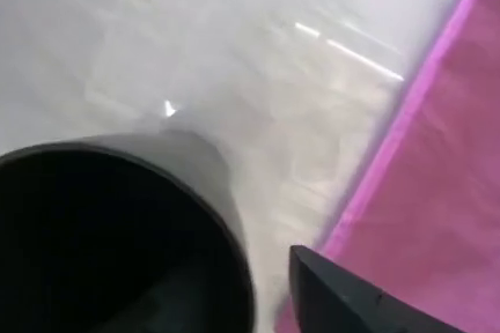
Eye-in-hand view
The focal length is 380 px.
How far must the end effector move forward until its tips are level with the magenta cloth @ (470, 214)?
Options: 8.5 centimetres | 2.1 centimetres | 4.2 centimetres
8.5 centimetres
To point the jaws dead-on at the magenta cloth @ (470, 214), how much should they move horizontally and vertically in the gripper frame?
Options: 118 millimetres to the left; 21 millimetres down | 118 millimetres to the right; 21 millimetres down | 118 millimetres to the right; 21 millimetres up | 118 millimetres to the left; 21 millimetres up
118 millimetres to the right; 21 millimetres down
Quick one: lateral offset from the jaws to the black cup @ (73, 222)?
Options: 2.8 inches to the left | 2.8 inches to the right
2.8 inches to the left
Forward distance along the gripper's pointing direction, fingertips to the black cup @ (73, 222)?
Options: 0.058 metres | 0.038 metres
0.038 metres
